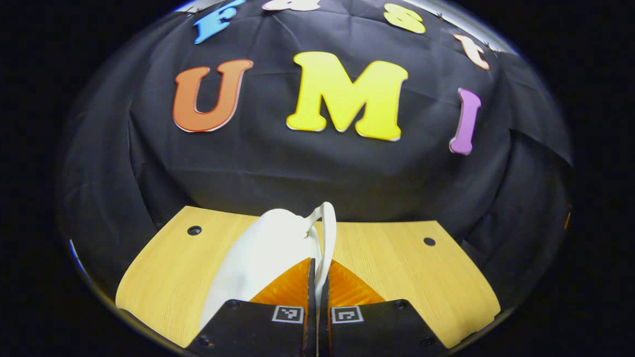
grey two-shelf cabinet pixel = No grey two-shelf cabinet in view
table position in the image = (410, 271)
